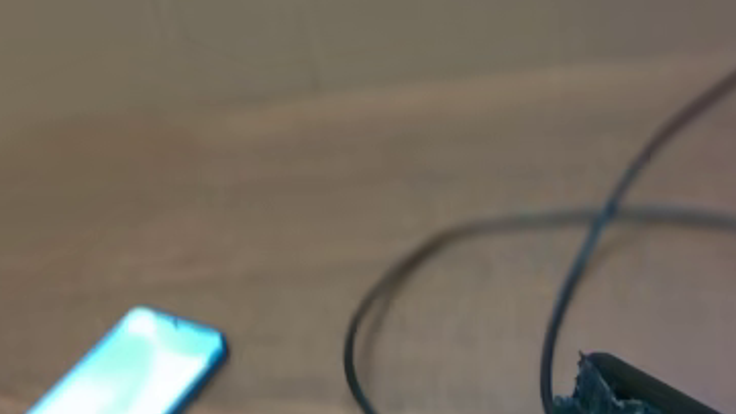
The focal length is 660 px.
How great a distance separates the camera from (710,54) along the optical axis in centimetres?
57.7

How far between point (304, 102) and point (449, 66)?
139mm

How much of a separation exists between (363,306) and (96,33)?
0.454 m

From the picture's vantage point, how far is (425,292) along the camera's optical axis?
387 millimetres

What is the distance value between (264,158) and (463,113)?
0.169 meters

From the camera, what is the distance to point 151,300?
413 millimetres

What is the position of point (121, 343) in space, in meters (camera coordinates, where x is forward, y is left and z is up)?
(0.371, 0.142, -0.079)

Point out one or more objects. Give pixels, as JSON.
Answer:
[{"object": "cable", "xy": [575, 266]}]

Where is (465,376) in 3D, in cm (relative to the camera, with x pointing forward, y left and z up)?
(33.5, -4.4, -7.9)

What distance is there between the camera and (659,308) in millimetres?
356

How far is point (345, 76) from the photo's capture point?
25.11 inches

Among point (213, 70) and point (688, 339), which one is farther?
point (213, 70)

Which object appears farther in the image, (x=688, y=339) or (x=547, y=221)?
(x=547, y=221)

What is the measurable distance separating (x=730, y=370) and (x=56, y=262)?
0.412m

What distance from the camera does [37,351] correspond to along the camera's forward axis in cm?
38.6

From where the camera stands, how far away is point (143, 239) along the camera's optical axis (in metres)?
0.474

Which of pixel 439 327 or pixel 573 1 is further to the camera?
pixel 573 1

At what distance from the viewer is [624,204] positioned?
1.403 ft
